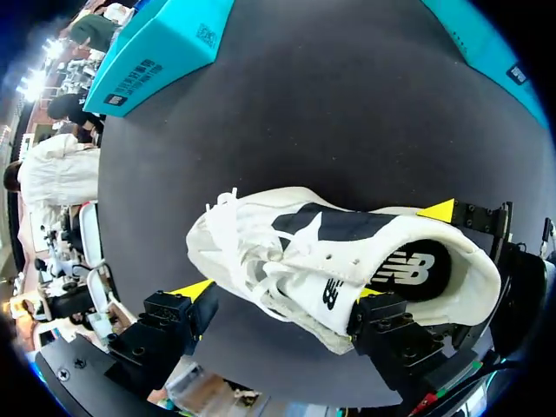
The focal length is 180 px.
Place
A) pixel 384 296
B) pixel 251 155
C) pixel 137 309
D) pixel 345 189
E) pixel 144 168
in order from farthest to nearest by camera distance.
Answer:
pixel 137 309
pixel 144 168
pixel 251 155
pixel 345 189
pixel 384 296

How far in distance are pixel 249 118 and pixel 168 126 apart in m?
0.17

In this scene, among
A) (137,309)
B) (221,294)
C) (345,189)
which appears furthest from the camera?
(137,309)

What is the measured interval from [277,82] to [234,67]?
3.22 inches

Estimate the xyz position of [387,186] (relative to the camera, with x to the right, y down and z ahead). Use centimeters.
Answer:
(11.2, -2.7, 16.0)

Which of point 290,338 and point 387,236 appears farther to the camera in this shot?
point 290,338

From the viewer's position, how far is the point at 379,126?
0.15 metres

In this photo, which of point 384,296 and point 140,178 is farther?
point 140,178

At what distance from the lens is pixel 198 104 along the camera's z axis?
0.23m

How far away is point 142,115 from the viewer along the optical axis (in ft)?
0.93

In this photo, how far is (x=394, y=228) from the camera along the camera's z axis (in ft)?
0.30

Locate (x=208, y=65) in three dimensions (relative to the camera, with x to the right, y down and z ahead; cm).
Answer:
(-11.1, -24.3, 21.5)

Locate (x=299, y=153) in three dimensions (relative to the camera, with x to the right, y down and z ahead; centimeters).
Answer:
(2.4, -6.3, 18.7)

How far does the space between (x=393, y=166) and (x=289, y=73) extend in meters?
0.16

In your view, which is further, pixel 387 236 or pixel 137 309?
pixel 137 309

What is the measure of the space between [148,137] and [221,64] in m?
0.20

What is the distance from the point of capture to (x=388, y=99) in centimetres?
14.5

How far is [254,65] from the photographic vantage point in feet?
0.63

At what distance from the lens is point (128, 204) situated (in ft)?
1.06

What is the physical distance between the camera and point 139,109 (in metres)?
0.29

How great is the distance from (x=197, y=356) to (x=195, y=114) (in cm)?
50.4

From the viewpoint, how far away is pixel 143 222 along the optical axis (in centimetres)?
30.2

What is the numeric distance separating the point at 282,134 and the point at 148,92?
0.33m
